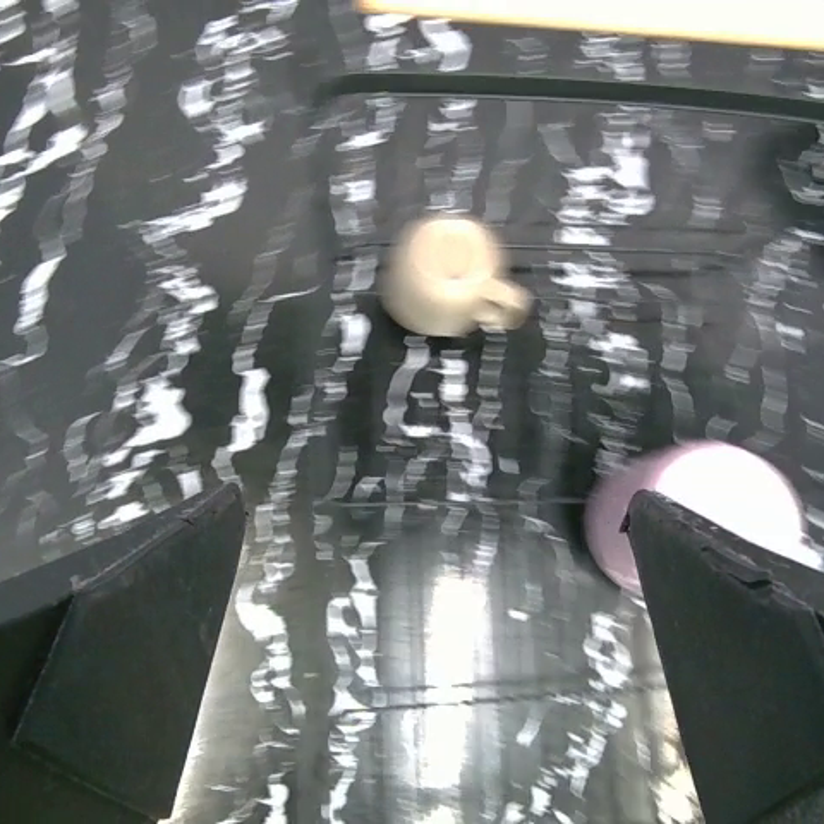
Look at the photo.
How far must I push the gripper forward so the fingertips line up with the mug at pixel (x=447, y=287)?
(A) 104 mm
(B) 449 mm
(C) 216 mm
C
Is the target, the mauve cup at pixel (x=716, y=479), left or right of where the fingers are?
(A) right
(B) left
A
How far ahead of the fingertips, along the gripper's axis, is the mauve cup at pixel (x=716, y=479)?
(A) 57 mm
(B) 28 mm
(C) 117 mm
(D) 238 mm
C
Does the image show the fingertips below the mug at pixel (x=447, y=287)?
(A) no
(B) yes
B
